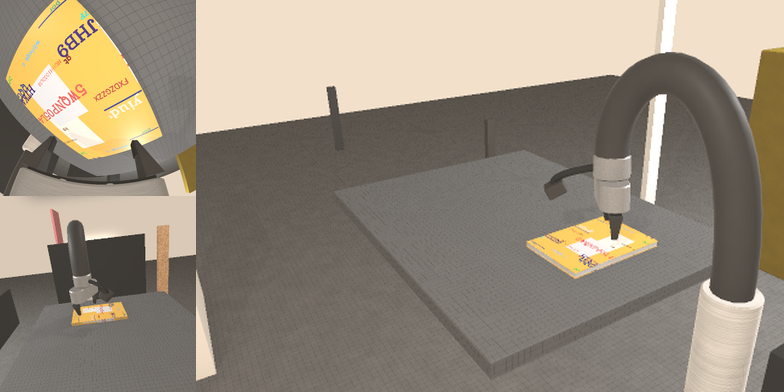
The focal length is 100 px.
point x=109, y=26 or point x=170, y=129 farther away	Point x=170, y=129.
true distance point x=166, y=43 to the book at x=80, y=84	9.4 cm.
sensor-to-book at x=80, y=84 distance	8.9 cm.
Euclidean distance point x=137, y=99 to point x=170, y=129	9.5 cm.
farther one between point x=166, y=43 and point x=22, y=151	Point x=22, y=151.
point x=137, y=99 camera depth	8.8 cm.
